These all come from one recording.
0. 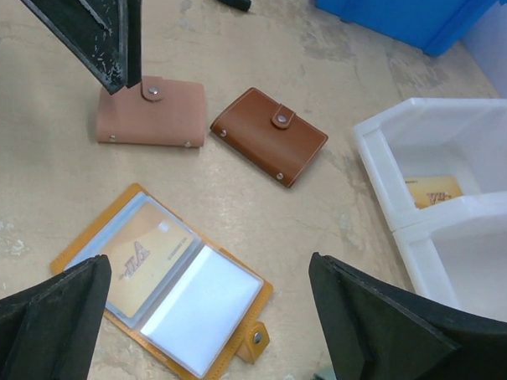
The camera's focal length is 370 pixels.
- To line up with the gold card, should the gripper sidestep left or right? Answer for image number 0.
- Left
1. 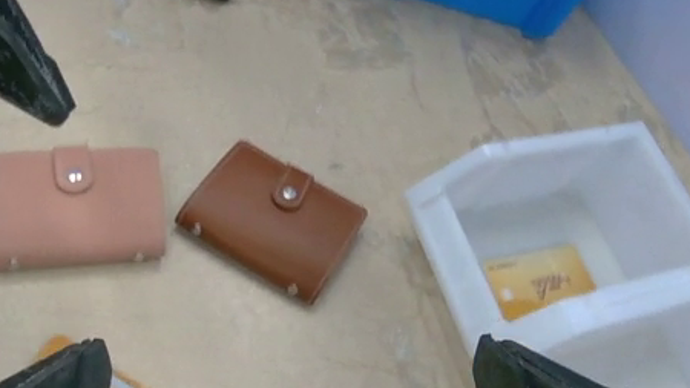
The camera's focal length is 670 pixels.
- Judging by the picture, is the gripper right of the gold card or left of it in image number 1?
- Left
